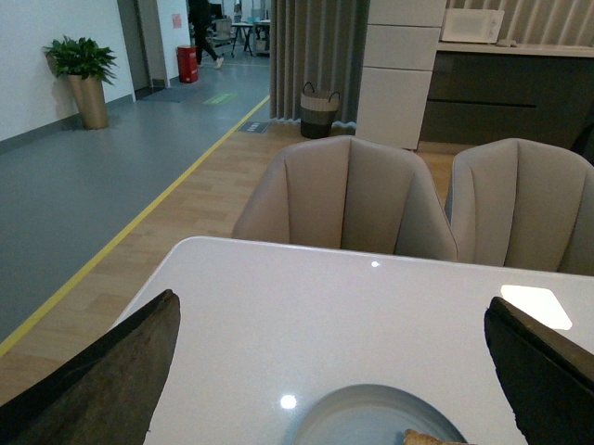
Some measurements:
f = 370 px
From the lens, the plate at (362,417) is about 44.3 cm away.
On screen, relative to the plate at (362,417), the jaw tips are higher.
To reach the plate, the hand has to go right.
